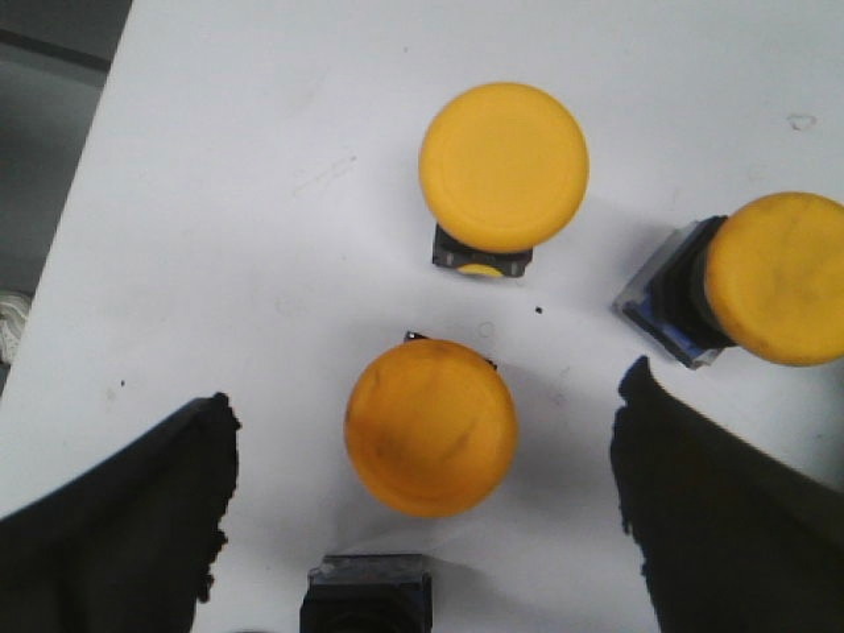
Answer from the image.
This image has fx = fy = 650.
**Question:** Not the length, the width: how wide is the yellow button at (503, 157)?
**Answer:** I'd put it at 37mm.

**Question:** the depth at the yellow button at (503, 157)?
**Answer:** Close to 144mm.

